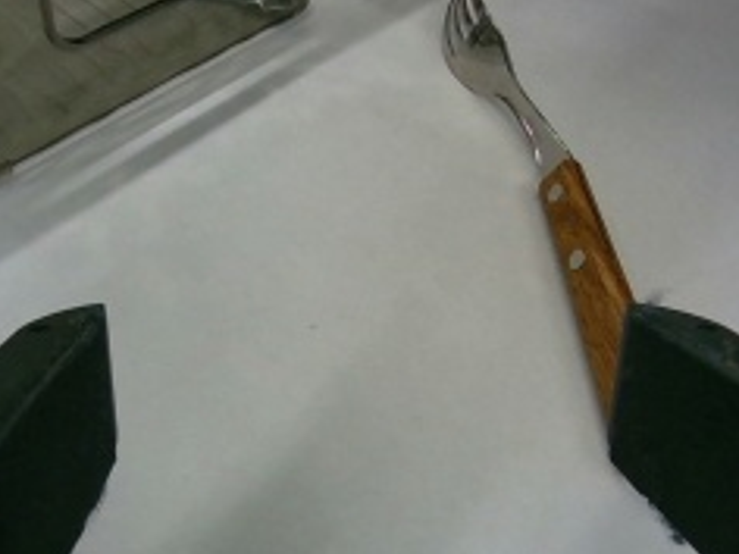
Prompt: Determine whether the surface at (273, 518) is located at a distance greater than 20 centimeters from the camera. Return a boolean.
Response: False

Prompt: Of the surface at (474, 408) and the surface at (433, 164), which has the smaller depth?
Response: The surface at (474, 408).

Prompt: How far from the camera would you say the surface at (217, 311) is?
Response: 17.7 centimeters.

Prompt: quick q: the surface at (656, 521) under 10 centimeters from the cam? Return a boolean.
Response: False

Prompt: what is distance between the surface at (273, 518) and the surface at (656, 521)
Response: 9.1 centimeters.

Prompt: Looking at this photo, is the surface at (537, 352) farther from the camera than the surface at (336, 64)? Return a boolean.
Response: False

